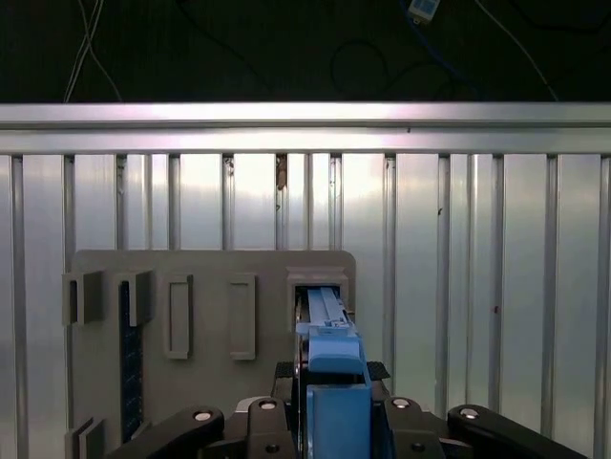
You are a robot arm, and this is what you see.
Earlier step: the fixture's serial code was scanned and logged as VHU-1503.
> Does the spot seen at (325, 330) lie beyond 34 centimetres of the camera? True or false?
False.
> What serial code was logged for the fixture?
The fixture's logged serial code was VHU-1503.
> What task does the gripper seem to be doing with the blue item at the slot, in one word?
Insertion
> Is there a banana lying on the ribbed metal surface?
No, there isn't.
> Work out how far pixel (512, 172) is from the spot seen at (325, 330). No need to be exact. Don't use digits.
Twenty-one centimetres.
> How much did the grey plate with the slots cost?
Can't tell from the photo.
